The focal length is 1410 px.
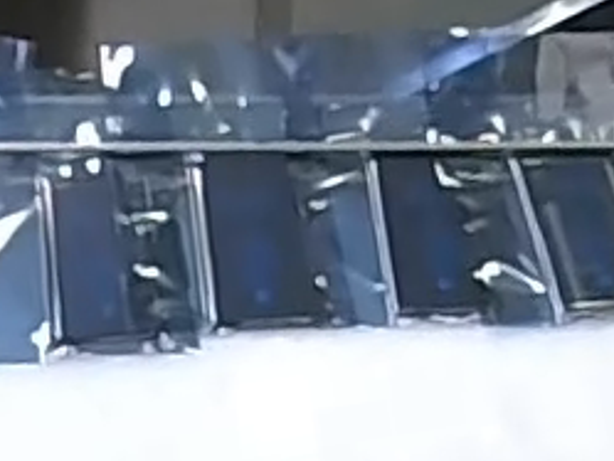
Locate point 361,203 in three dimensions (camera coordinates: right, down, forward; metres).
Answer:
(0.023, -0.012, 0.608)

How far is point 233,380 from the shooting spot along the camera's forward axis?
1.788 feet

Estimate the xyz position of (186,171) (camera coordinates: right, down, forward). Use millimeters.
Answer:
(-52, -26, 608)

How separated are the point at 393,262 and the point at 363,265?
0.041 feet

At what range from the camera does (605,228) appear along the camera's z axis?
615 millimetres

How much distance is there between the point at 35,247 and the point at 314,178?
0.410ft

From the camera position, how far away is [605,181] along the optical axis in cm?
63.1

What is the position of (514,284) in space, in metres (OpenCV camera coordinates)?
(0.085, 0.022, 0.588)

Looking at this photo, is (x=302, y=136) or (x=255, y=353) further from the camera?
(x=302, y=136)

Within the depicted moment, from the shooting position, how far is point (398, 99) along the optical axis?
63.7 cm

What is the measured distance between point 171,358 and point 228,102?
0.131 m

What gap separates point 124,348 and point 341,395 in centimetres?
8.6

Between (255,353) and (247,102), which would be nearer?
(255,353)

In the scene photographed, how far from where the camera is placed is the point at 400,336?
56.8 centimetres

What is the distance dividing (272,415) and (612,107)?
9.00 inches

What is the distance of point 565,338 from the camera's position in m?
0.576

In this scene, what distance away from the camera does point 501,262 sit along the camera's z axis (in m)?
0.595

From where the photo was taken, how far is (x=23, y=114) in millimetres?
609

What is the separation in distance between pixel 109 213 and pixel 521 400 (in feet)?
0.604

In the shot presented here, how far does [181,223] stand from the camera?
1.941 ft
